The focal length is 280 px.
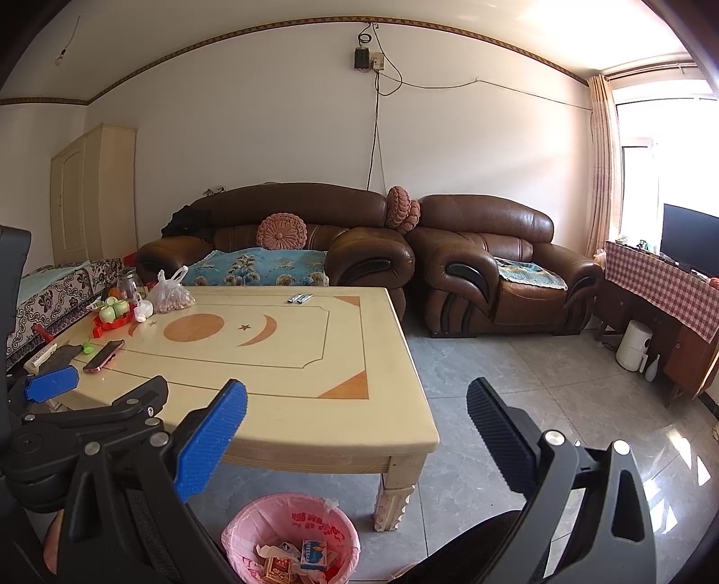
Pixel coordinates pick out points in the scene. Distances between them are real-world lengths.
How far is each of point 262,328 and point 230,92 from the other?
242.0 cm

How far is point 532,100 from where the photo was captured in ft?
5.690

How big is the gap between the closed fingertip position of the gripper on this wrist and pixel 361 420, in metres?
0.371

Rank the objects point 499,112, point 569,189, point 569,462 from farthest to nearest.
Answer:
1. point 569,189
2. point 499,112
3. point 569,462

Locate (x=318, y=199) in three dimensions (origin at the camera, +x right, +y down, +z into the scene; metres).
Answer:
(-0.280, -0.778, 1.954)

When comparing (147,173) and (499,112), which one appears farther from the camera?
(147,173)

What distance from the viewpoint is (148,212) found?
7.159 feet

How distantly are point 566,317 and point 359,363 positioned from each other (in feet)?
5.911

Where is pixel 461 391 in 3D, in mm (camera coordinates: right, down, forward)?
(496, 412, 1192)

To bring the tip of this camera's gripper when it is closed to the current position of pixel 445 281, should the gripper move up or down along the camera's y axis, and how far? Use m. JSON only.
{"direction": "up", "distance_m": 0.162}

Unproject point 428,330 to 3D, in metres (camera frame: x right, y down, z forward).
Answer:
(0.472, 0.173, 1.749)

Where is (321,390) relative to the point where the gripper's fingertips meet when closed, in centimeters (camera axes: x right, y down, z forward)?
(-7.2, 13.8, 40.3)

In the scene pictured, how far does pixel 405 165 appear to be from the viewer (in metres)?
2.071

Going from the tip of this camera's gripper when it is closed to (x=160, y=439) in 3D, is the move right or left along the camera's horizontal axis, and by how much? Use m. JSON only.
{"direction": "left", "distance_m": 0.077}

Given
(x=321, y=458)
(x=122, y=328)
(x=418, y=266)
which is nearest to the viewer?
(x=321, y=458)

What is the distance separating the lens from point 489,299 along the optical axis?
5.096ft

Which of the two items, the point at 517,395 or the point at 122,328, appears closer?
the point at 122,328

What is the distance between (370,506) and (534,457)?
81.7 cm

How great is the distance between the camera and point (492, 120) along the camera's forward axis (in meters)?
1.867

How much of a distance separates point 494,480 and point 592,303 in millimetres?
1701

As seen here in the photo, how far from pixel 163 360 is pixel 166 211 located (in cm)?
239.6

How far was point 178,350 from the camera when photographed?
0.623 metres

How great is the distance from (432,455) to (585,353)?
1478 millimetres

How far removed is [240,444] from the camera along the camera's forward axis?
0.399 m

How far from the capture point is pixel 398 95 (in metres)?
1.843

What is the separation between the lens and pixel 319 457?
1.362 feet

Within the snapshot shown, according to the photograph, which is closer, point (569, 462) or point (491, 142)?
point (569, 462)
